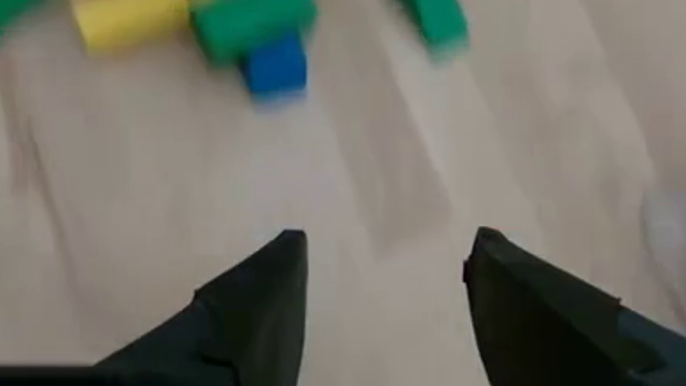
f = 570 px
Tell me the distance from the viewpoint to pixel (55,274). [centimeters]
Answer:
Roughly 26.0 cm.
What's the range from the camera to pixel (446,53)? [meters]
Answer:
About 0.330 m.
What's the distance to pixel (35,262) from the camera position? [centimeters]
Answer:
That's 25.9 cm.
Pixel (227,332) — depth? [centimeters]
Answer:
It's about 6.6 cm away.
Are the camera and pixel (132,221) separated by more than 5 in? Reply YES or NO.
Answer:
YES
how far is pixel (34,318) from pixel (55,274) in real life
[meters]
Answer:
The distance is about 0.020 m.
